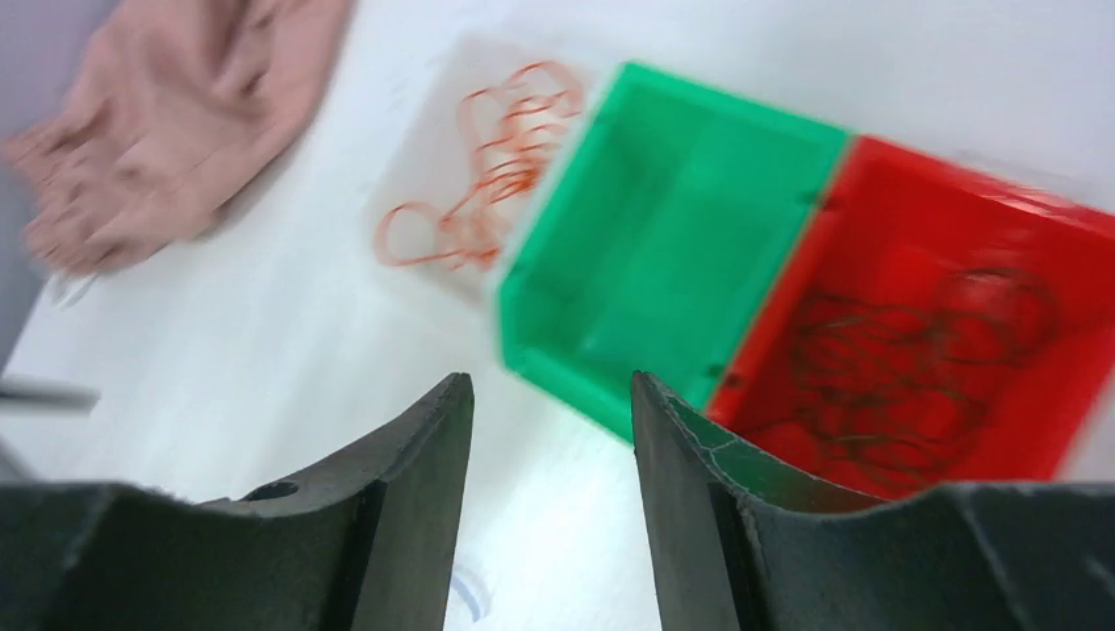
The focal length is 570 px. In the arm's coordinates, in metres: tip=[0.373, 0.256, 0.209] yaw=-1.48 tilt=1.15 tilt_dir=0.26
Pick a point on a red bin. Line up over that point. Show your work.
Red bin: at (915, 377)
Going straight down, the gripper lands at: (678, 417)
Offset right in the image: about 0.122 m
Offset up in the image: about 0.016 m
Image right, in the arm's axes = (cos(yaw), sin(yaw)) = (cos(-1.48), sin(-1.48)) = (0.091, -0.996)
Image up, in the arm's axes = (-sin(yaw), cos(yaw)) = (0.996, 0.091)
Move = offset right * image right + offset up * image up = 0.122 * (0.091, -0.996) + 0.016 * (0.996, 0.091) = (0.027, -0.120) m
Target = tip + move = (0.373, 0.256) + (0.027, -0.120) = (0.400, 0.136) m
Length of the move = sqrt(0.027^2 + (-0.120)^2) = 0.123 m
Lined up before the move (within 0.02 m)? 0.123 >= 0.02, so no
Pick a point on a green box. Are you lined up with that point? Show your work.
Green box: at (675, 213)
Going straight down, the gripper lands at: (678, 417)
Offset right in the image: about 0.006 m
Offset up in the image: about 0.124 m
Image right, in the arm's axes = (cos(yaw), sin(yaw)) = (cos(-1.48), sin(-1.48)) = (0.091, -0.996)
Image up, in the arm's axes = (-sin(yaw), cos(yaw)) = (0.996, 0.091)
Move = offset right * image right + offset up * image up = 0.006 * (0.091, -0.996) + 0.124 * (0.996, 0.091) = (0.124, 0.005) m
Target = tip + move = (0.373, 0.256) + (0.124, 0.005) = (0.497, 0.261) m
Length of the move = sqrt(0.124^2 + 0.005^2) = 0.124 m
Lined up (within 0.02 m)? 0.124 >= 0.02, so no
